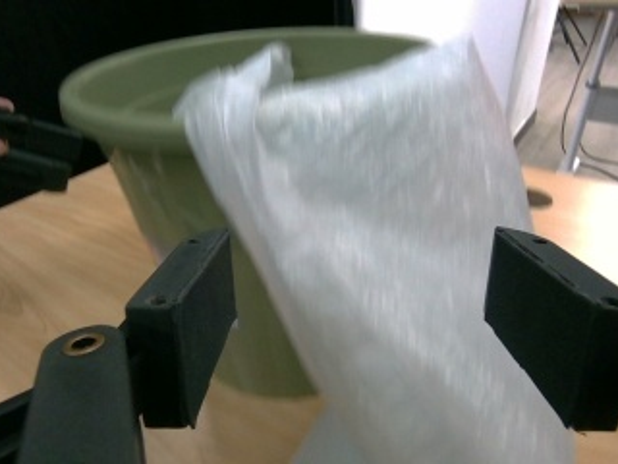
**Question:** What's the 3D distance the spot at pixel (89, 60) to the spot at pixel (495, 62)? Use meters. A rough figure will do. Format: JSON
**Answer:** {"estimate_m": 1.45}

**Question:** What's the 3D distance the spot at pixel (29, 84) to the spot at pixel (489, 57)? Use meters. A rough figure will do. Format: JSON
**Answer:** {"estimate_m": 1.58}

**Question:** What's the 3D distance the spot at pixel (611, 405) to the spot at pixel (302, 265)? Use meters. A rough figure will do. Format: JSON
**Answer:** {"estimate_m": 0.10}

**Question:** Is the distance from the camera to the spot at pixel (89, 60) greater than the distance to the spot at pixel (143, 138)? Format: JSON
**Answer:** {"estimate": true}

**Question:** Is the spot at pixel (29, 84) out past 0.54m from the camera? Format: JSON
**Answer:** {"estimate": true}

